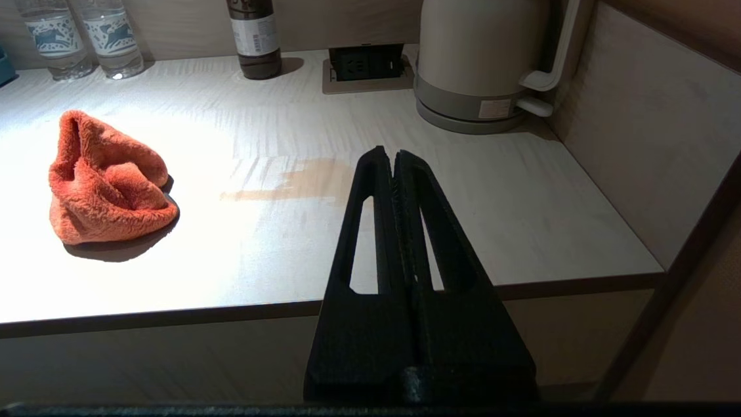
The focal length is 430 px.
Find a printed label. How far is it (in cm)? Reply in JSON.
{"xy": [256, 38], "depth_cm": 60.9}
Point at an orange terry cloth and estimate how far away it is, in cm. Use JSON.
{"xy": [107, 173], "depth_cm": 36.9}
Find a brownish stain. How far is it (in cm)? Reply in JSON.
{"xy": [321, 179], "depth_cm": 44.6}
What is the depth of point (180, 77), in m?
0.671
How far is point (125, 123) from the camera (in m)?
0.558
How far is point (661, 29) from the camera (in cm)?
31.9
